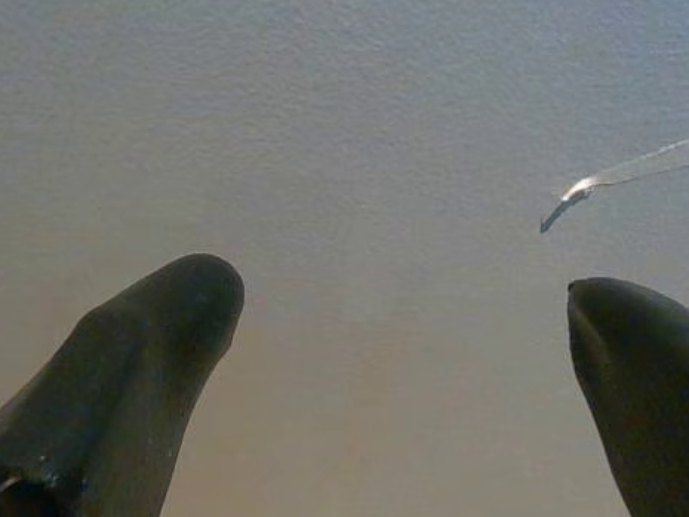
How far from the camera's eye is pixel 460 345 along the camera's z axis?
0.778 feet

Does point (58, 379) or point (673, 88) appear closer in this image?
point (58, 379)

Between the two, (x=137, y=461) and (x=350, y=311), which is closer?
(x=137, y=461)

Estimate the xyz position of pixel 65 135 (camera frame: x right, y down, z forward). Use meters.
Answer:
(-0.080, -0.035, 0.171)

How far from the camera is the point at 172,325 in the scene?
8.1cm

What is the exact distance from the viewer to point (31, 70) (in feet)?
0.524

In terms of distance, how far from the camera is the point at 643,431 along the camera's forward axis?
3.11 inches

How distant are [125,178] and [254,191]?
0.039 meters

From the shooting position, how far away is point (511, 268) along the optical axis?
0.215 meters

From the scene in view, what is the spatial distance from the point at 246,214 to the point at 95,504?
0.139 metres

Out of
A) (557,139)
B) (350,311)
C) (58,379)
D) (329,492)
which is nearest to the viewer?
(58,379)

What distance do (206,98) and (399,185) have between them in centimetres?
6.5

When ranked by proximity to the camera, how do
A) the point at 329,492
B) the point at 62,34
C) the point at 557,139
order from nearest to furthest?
the point at 62,34 → the point at 557,139 → the point at 329,492

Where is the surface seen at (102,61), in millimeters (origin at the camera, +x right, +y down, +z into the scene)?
(-65, -53, 160)

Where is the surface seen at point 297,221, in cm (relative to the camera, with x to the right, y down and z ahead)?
(-1.6, -1.2, 19.8)

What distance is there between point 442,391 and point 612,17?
154 millimetres

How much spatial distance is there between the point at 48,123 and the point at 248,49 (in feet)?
0.200

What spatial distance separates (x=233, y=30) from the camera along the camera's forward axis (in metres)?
0.159

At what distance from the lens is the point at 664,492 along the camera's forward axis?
0.243 feet

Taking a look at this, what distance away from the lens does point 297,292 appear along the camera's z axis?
21.5 centimetres

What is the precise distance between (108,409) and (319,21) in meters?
0.125

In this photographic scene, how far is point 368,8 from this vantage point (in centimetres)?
15.7

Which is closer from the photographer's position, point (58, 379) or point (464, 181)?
point (58, 379)
